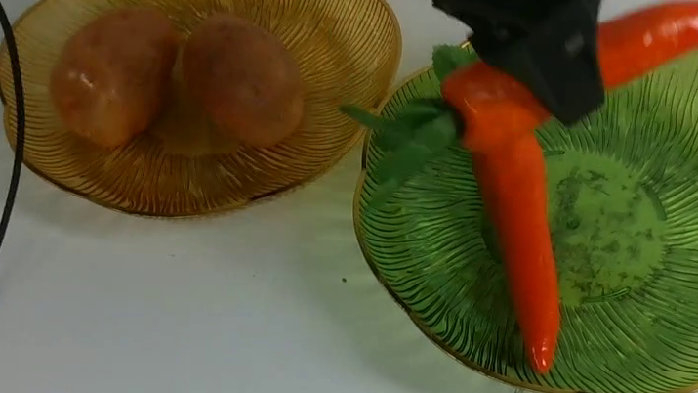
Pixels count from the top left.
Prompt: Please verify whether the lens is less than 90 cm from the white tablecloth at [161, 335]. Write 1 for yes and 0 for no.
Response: 1

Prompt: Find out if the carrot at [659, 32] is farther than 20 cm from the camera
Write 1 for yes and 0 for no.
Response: 1

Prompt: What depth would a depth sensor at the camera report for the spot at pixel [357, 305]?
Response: 49.6 cm

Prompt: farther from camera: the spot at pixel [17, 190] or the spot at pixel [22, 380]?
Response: the spot at pixel [17, 190]

